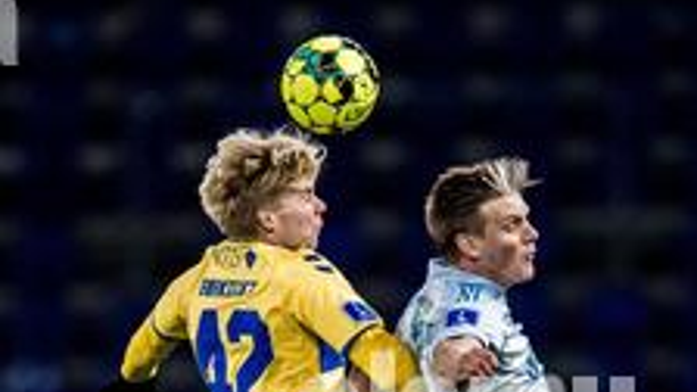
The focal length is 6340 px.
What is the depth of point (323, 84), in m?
15.172
